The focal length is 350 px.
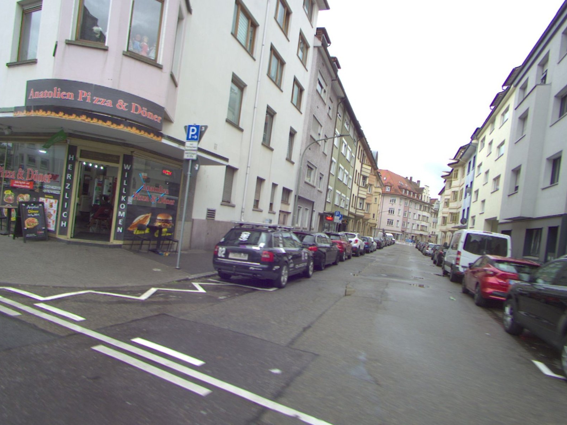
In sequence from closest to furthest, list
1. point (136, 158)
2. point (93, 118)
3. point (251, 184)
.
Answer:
point (93, 118)
point (136, 158)
point (251, 184)

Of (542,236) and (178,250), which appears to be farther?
(542,236)

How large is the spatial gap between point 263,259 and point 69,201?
5.62m

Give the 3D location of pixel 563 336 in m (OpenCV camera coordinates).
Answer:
(4.02, 1.72, 5.20)

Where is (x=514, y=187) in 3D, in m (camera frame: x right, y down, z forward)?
(14.72, -1.51, 23.17)

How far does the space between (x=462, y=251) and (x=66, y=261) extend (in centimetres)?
1441

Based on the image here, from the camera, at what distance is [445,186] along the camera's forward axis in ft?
220

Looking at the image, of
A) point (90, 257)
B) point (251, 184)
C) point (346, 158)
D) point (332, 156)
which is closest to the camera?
point (90, 257)

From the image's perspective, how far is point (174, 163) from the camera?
11351 millimetres

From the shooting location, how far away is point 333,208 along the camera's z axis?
36.0 meters

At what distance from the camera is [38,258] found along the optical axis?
7.49m

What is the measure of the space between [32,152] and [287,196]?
14495mm

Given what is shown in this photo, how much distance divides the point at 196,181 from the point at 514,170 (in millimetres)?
20716

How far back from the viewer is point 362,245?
25.9 meters

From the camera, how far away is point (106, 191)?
47.6 ft

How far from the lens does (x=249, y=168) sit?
53.9 feet

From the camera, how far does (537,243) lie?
785 inches

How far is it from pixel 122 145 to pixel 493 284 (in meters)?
10.9

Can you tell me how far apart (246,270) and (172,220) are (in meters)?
4.50

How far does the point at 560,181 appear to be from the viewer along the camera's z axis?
60.8 feet

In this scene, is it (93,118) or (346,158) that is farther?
(346,158)

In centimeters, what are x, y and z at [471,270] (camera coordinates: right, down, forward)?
(633, 188, 1210)

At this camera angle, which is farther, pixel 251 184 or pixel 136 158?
pixel 251 184
